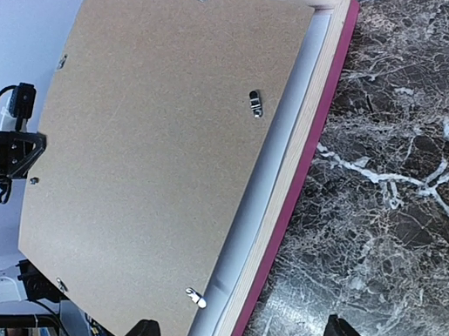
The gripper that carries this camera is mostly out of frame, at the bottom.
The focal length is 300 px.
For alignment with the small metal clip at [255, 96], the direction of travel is right.
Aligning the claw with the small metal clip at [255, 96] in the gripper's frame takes 1.1 centimeters to the right and 4.9 centimeters up.
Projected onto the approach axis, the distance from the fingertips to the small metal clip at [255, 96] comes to 19.0 centimeters.
